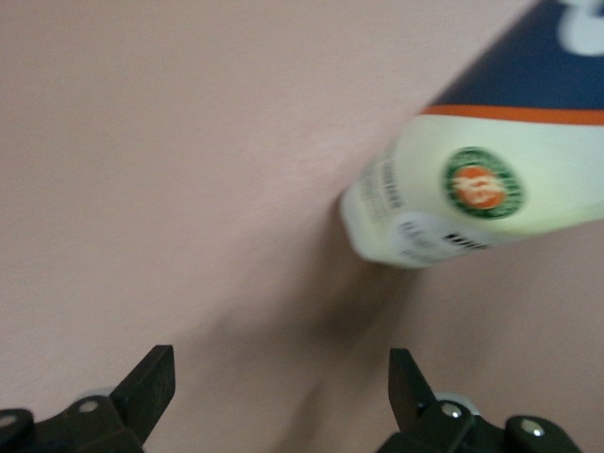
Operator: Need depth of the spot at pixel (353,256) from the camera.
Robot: ~233 millimeters
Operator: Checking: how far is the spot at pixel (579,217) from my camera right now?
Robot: ~120 millimeters
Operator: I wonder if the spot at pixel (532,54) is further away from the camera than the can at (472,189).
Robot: nope
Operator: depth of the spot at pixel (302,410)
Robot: ~203 millimeters
